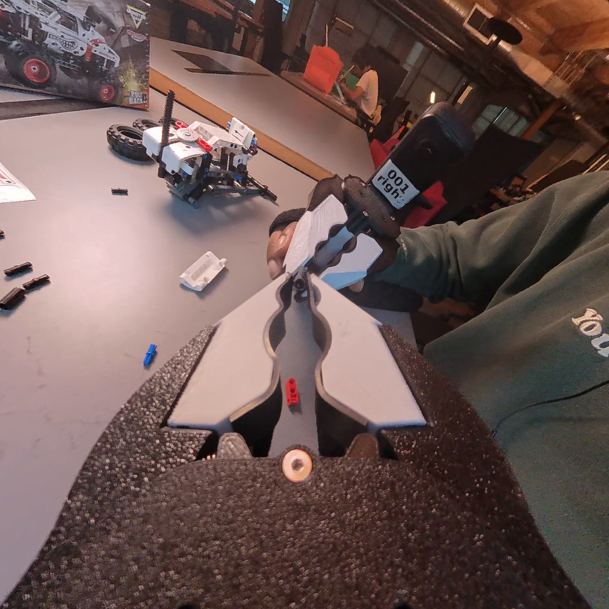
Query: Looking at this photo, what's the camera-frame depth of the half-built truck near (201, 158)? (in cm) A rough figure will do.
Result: 31 cm
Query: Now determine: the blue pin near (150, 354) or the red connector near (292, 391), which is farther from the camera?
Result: The red connector
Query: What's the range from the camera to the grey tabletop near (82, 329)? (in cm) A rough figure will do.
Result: 19 cm
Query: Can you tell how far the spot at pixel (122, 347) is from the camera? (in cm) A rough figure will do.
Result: 19 cm
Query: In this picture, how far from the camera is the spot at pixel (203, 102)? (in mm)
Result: 567 mm
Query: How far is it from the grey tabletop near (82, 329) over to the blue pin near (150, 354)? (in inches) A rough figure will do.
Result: 2 in
